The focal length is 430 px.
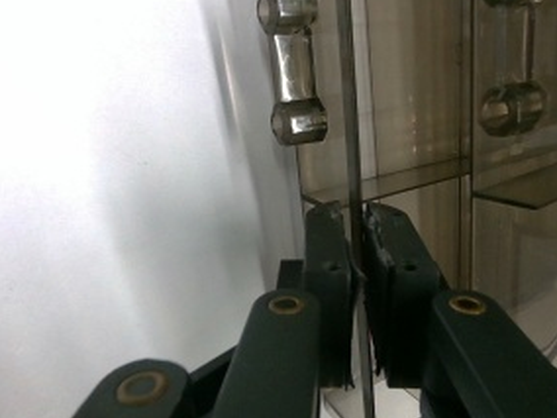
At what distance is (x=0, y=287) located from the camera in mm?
100

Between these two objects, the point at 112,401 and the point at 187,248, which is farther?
the point at 187,248

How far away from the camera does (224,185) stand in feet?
0.388

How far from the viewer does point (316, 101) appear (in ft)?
0.313

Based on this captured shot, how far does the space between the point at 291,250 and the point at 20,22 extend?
0.079 m

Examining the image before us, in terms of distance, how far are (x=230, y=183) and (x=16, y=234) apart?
0.050 meters

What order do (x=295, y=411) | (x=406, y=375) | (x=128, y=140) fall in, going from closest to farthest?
(x=295, y=411)
(x=406, y=375)
(x=128, y=140)

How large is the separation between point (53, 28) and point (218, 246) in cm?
6.3

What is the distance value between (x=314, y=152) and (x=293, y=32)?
0.027 meters

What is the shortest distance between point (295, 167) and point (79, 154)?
5.0 centimetres

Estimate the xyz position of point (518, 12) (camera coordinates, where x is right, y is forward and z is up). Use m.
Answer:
(0.047, 0.080, 0.039)

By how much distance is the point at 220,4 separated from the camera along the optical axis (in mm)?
107

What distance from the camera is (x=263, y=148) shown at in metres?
0.119

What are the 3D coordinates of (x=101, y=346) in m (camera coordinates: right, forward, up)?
(-0.045, 0.113, -0.035)

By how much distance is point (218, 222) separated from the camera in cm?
12.0

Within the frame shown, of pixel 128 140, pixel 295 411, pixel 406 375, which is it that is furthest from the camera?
pixel 128 140

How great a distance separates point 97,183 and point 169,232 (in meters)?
0.021

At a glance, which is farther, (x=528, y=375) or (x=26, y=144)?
(x=26, y=144)

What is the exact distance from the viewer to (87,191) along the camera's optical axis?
0.104m

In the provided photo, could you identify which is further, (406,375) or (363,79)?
(363,79)

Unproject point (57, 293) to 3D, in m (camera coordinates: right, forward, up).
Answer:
(-0.052, 0.106, -0.020)

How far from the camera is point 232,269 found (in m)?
0.125

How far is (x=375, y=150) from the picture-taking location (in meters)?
0.119
